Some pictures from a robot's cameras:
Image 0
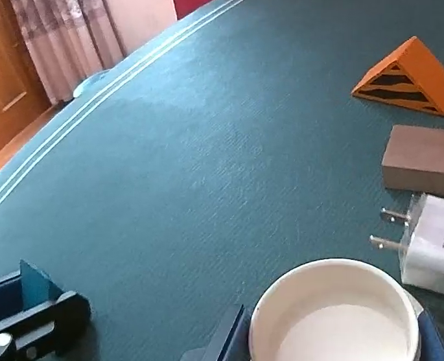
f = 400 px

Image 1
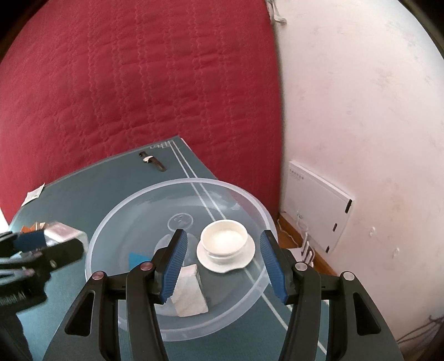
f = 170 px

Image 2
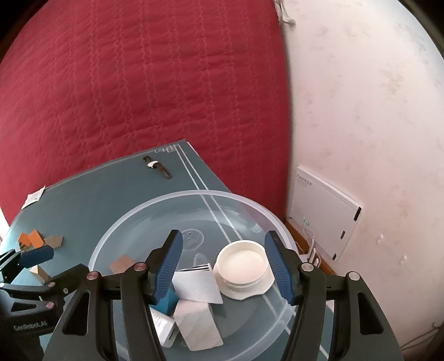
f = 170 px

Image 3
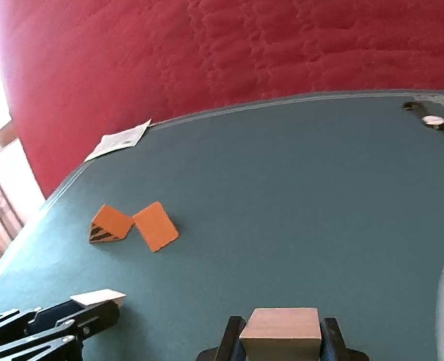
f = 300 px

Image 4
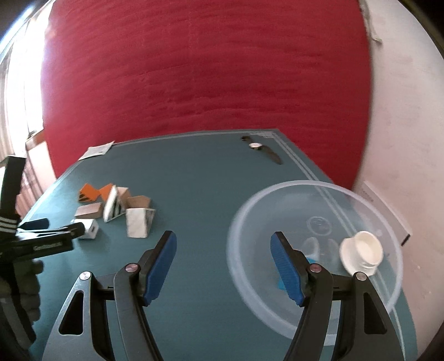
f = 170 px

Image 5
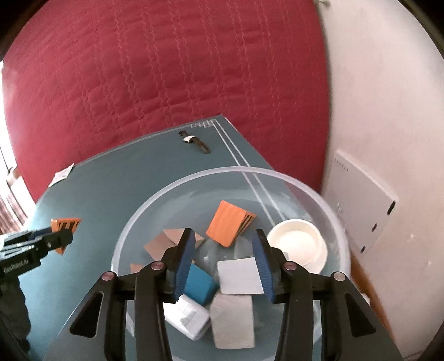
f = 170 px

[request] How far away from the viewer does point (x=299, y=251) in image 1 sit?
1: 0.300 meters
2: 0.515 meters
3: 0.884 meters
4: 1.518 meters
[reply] 3
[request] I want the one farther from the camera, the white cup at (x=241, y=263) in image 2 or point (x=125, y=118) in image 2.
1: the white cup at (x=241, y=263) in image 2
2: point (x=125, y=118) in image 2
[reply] 2
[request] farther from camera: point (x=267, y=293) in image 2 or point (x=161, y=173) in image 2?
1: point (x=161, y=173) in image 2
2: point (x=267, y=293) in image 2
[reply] 1
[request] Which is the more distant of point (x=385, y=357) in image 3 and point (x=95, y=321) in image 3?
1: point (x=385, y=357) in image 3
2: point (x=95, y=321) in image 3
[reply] 2
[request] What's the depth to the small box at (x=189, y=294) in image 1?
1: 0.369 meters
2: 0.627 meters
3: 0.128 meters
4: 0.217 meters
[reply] 3
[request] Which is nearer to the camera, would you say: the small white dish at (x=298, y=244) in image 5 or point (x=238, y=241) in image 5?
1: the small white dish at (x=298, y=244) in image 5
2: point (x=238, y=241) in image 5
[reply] 1
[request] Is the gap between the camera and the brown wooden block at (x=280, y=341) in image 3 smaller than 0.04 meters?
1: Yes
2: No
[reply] 2
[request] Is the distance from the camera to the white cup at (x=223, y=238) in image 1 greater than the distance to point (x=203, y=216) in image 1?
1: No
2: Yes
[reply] 1
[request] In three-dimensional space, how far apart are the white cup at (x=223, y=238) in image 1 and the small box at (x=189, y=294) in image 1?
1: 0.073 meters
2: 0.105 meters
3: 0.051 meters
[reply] 1
